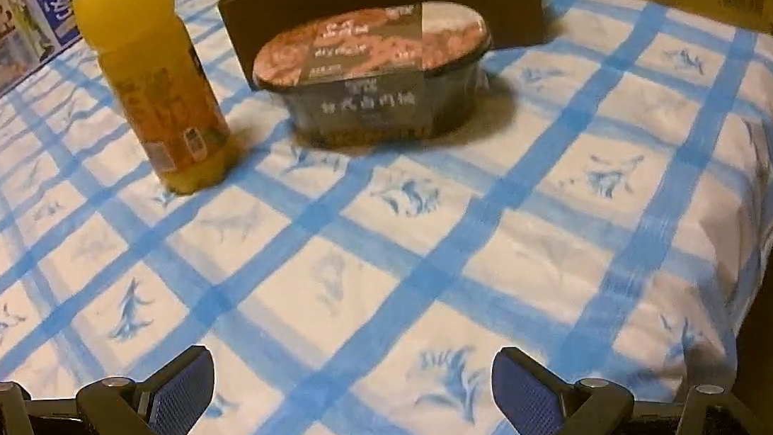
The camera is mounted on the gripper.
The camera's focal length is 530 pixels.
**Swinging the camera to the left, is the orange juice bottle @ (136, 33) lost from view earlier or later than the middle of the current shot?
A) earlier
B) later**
B

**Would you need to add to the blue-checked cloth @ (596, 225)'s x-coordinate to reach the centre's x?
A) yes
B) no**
B

